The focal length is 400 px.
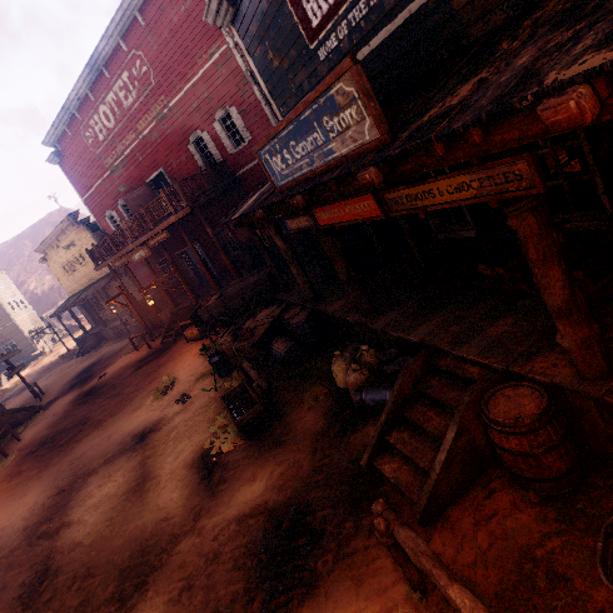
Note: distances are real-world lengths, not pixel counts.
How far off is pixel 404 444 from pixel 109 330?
89.8 feet

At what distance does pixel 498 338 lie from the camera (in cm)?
526

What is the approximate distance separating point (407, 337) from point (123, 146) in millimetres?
19302

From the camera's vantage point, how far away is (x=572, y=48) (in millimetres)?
2411

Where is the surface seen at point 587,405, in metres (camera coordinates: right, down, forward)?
(2.68, 0.94, 4.18)

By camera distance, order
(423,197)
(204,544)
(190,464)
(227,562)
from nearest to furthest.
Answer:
(423,197) → (227,562) → (204,544) → (190,464)

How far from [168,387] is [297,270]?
257 inches

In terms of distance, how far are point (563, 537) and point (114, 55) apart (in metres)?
21.3

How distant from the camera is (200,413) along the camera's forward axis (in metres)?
10.2

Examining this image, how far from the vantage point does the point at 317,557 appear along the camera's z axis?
16.6 ft

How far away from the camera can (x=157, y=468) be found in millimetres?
8816

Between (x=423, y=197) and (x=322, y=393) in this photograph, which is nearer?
(x=423, y=197)

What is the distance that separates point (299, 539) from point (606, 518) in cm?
331

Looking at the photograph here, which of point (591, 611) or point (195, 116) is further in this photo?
point (195, 116)

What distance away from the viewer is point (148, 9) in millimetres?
14484

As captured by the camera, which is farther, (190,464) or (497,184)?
(190,464)

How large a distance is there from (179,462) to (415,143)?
791 centimetres

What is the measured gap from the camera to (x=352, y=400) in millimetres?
7502

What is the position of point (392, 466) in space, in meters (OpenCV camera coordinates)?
(1.08, 2.05, 5.46)

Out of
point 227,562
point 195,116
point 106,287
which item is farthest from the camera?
point 106,287

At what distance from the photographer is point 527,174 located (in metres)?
3.05

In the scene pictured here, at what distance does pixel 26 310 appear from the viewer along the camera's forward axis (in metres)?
45.9

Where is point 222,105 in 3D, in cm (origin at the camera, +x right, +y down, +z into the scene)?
(-342, -806, 1531)
